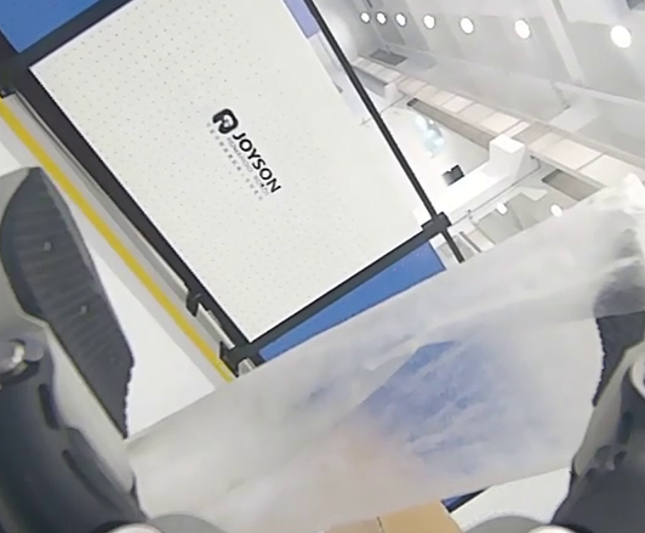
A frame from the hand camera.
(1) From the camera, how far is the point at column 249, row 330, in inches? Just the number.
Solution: 105.1
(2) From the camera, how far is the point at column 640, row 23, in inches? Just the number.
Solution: 346.9
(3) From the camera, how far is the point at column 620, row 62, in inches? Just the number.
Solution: 386.7
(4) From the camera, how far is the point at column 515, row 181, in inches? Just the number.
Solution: 494.4
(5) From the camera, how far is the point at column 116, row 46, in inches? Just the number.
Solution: 81.8
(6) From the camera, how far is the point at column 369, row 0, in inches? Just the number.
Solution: 501.3
